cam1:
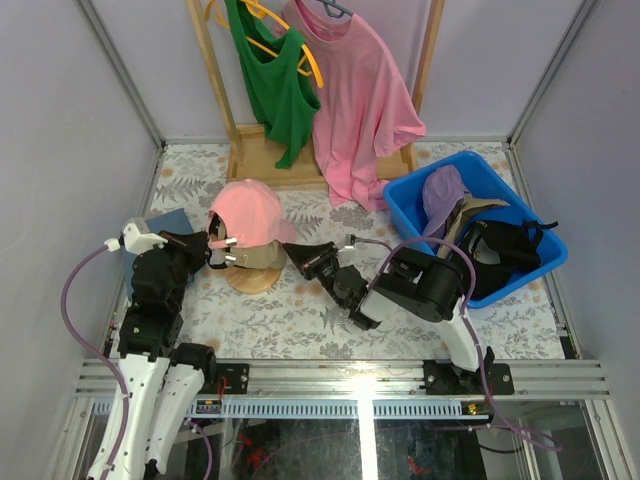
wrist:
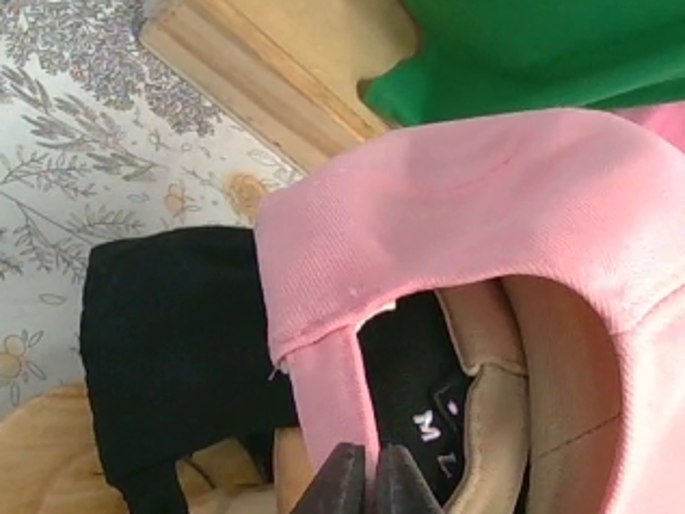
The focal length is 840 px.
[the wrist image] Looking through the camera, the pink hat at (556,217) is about 18.4 cm away.
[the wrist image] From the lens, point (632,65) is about 47.6 cm away.
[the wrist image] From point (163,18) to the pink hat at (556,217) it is 33.0 cm.
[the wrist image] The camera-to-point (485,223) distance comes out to 19.1 cm.
